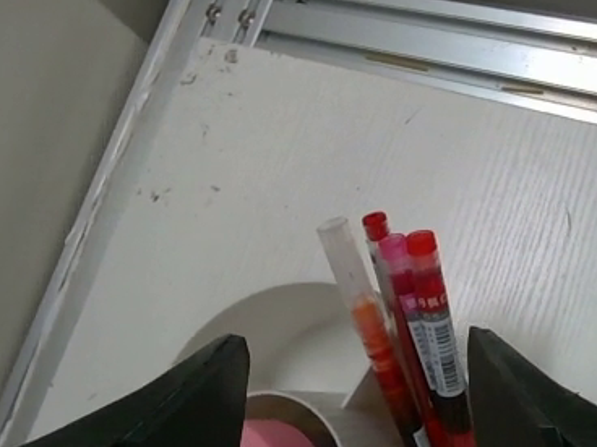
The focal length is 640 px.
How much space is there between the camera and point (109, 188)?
465 millimetres

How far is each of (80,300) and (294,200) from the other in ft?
0.558

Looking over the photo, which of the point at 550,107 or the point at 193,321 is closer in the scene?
the point at 550,107

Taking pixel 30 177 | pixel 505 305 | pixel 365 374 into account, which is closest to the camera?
pixel 365 374

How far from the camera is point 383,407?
0.232 metres

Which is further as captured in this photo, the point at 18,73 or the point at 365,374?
the point at 18,73

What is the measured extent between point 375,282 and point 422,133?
154mm

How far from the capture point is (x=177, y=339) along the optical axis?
1.273 feet

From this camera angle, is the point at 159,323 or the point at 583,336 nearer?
the point at 583,336

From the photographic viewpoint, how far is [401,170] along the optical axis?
0.350 metres

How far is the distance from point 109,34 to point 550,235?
13.33 inches

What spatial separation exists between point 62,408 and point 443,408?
0.937 feet

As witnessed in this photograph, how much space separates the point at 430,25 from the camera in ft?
1.276

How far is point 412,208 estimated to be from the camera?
0.340 meters

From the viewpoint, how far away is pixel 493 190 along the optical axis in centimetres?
32.2

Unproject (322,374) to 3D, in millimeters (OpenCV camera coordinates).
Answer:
(12, 78, 326)

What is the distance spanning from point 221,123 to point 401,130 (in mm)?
121

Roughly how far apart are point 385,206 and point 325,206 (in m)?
0.036

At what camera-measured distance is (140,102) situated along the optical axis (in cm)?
47.4

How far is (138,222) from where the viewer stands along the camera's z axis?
0.427 metres

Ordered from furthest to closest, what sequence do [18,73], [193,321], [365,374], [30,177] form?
[30,177]
[18,73]
[193,321]
[365,374]

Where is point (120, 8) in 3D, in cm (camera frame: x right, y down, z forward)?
(-12.4, -15.1, 48.0)

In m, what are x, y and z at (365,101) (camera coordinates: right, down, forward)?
(0.039, -0.070, 0.372)
